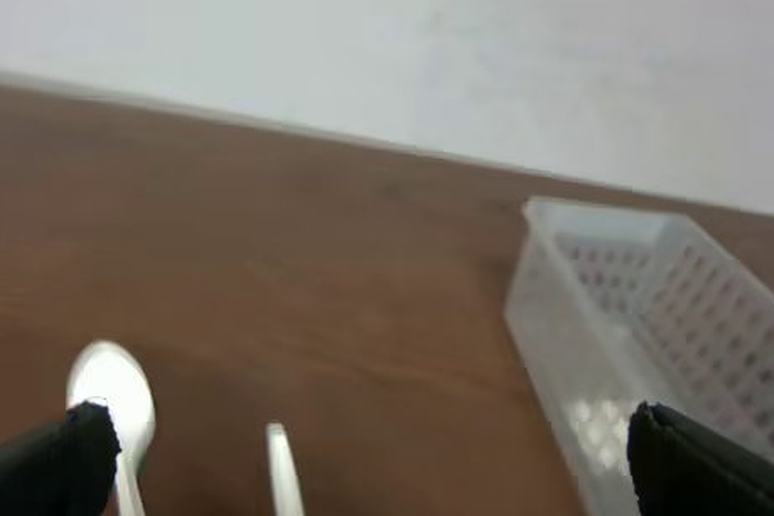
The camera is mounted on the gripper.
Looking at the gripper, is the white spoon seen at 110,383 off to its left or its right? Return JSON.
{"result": "left"}

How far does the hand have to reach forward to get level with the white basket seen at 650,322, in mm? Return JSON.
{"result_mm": 242}

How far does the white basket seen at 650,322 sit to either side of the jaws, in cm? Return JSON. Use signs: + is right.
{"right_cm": 19.5}

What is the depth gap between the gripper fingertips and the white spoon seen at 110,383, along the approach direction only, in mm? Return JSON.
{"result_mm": 150}

